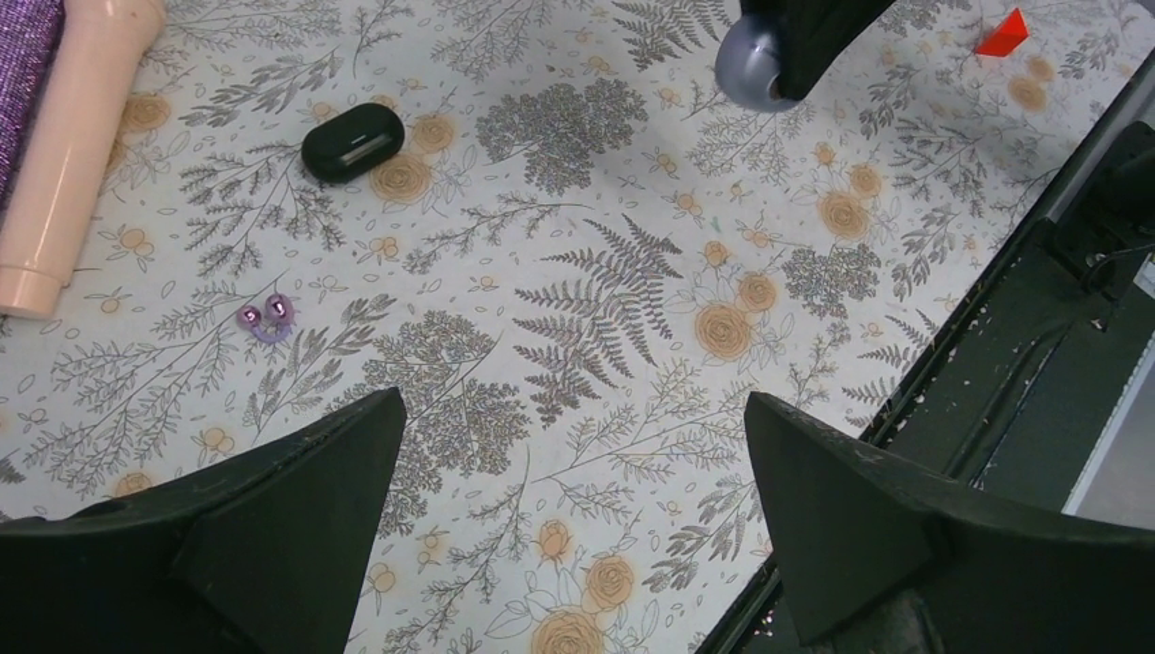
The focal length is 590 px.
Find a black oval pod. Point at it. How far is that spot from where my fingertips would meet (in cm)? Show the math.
Where the fingertips would meet: at (571, 407), depth ≈ 14.9 cm
Black oval pod: at (358, 139), depth ≈ 36.3 cm
Ahead = object depth − fingertip depth = 36.3 − 14.9 = 21.4 cm
Right of the fingertips ≈ -13.6 cm
Down from the fingertips ≈ -13.9 cm
Distance = √(ahead² + right² + down²) = √(21.4² + (-13.6)² + (-13.9)²) = 28.9 cm
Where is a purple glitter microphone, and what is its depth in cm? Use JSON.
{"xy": [34, 57], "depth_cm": 33.2}
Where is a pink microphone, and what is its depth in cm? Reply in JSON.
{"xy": [106, 53], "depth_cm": 34.1}
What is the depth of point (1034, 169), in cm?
50.2
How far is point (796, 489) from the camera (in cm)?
11.5
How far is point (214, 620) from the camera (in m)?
0.074
